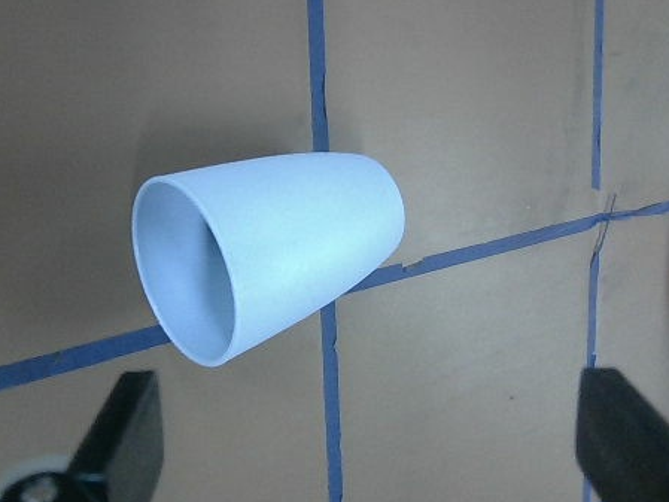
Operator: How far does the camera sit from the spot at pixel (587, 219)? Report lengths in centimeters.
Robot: 51.5 cm.
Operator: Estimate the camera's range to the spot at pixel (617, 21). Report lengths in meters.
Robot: 0.500 m.
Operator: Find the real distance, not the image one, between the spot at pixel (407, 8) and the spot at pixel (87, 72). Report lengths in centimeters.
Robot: 18.4 cm.
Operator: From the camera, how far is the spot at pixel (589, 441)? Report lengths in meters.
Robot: 0.142 m.
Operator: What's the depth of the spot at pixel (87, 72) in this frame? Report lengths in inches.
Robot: 11.3 in.
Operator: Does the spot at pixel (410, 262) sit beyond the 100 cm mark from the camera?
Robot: No.
